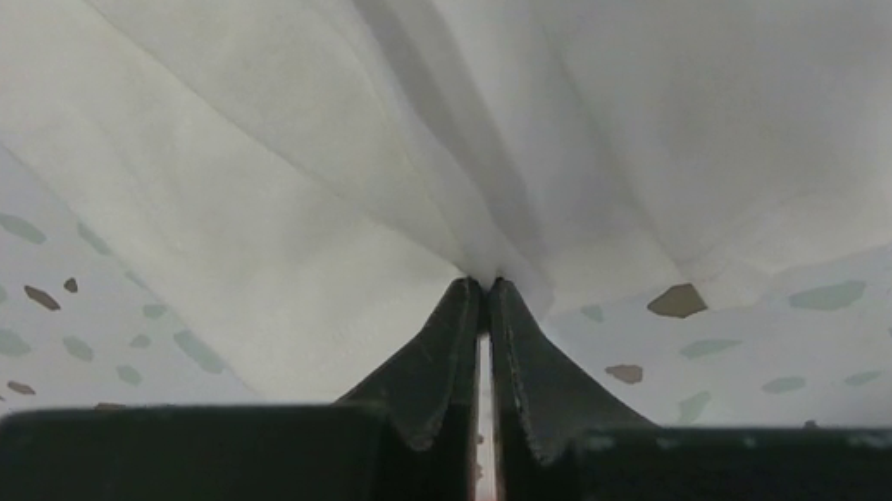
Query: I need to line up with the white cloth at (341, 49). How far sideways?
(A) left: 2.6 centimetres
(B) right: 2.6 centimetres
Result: A
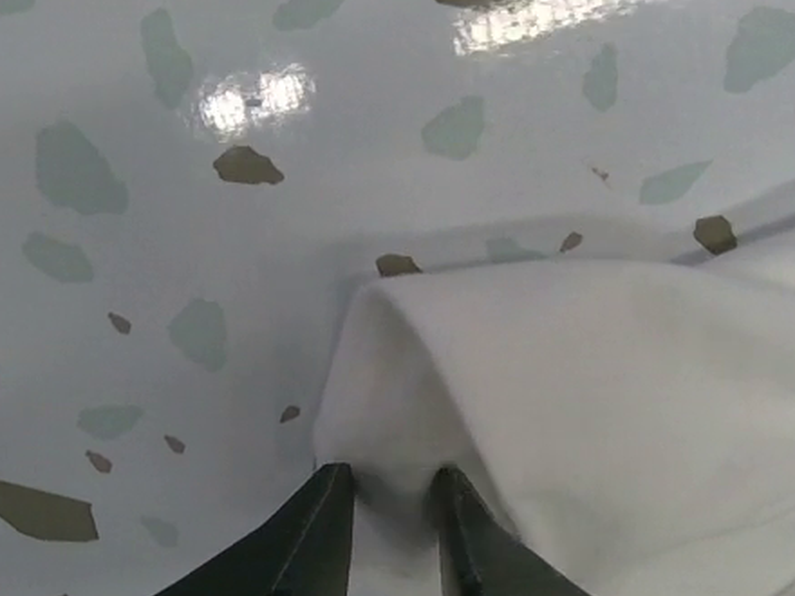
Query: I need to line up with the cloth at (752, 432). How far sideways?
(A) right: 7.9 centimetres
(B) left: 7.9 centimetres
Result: A
